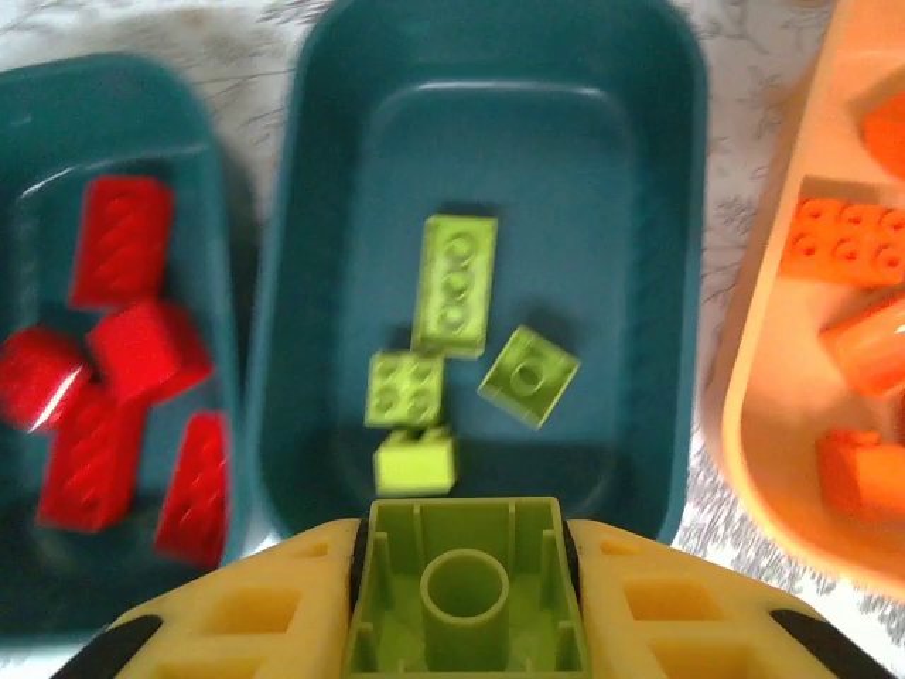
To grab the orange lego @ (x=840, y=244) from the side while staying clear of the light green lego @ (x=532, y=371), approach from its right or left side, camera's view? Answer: right
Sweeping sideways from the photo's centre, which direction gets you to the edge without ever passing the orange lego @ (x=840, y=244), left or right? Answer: left
